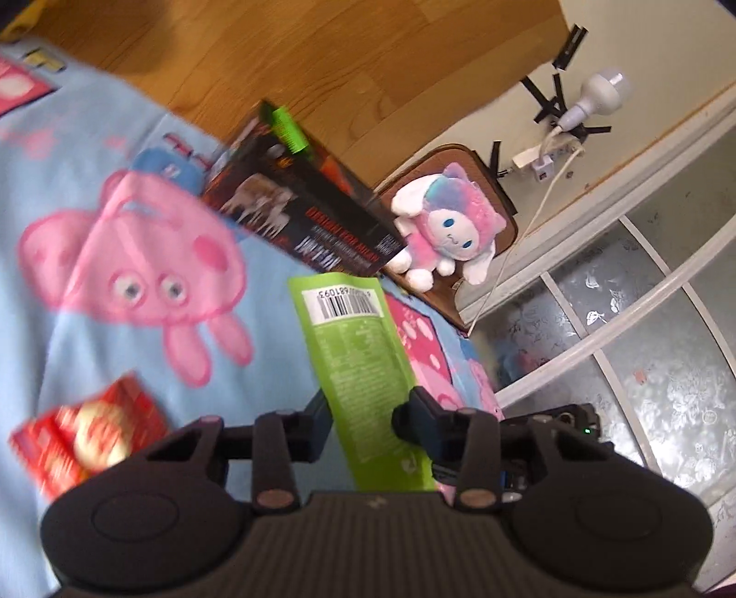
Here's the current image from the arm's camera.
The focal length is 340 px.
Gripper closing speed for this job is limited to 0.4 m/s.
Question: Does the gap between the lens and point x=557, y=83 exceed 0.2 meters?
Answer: yep

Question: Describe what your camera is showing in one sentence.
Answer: A black gripper holds a green packet over a blue cloth with pink cartoon prints, with a red packet, a dark printed box and a plush toy also in view.

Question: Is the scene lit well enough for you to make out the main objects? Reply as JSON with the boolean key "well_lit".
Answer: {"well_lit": true}

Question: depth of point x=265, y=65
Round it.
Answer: around 0.33 meters

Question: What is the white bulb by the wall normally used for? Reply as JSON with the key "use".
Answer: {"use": "giving light"}

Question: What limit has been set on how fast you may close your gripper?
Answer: 0.4 m/s

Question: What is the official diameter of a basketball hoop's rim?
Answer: About 46 cm (18 inches)

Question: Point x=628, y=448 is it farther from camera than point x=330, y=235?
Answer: yep

